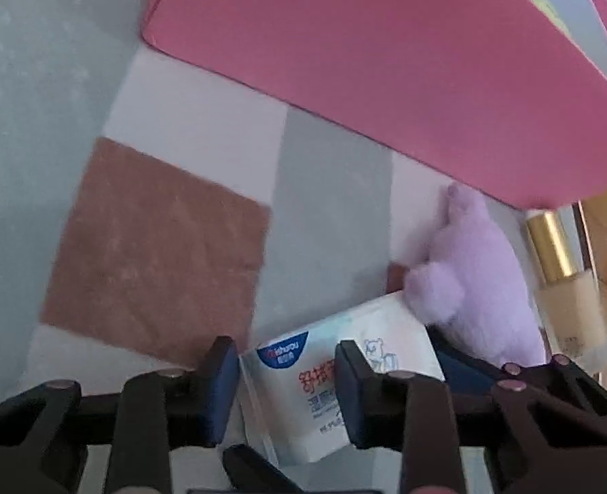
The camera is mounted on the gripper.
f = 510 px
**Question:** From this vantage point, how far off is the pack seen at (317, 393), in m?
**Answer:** ~0.149 m.

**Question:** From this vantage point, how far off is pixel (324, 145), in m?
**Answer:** ~0.223 m.

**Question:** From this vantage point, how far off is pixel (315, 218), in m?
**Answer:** ~0.206 m.

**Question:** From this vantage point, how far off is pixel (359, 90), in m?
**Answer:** ~0.208 m.

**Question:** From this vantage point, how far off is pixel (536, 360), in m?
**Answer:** ~0.216 m.

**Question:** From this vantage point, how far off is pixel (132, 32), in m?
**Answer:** ~0.180 m.

